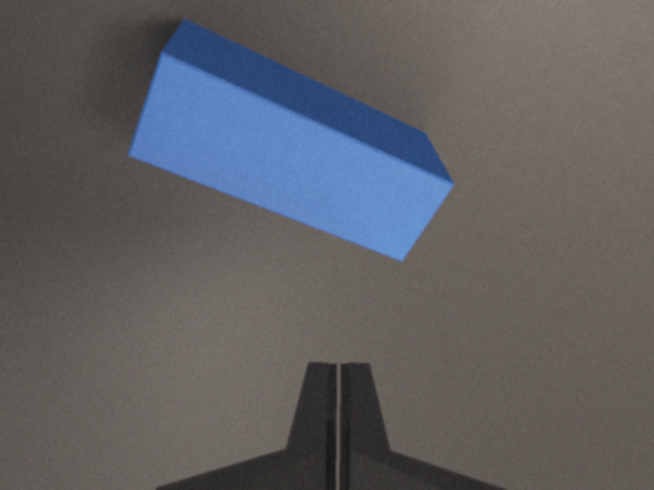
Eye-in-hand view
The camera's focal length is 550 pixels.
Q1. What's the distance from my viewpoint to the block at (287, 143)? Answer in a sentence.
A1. The range from the camera to the block at (287, 143) is 12.8 centimetres.

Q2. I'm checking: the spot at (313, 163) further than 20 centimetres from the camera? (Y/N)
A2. N

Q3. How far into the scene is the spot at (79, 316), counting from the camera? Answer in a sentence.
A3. The spot at (79, 316) lies at roughly 19.6 centimetres from the camera.

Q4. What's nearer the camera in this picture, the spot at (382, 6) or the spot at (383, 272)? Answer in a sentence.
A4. Between the spot at (382, 6) and the spot at (383, 272), the one more in the foreground is the spot at (382, 6).

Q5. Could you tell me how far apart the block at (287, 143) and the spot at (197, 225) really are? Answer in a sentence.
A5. The straight-line distance between the block at (287, 143) and the spot at (197, 225) is 6.2 centimetres.

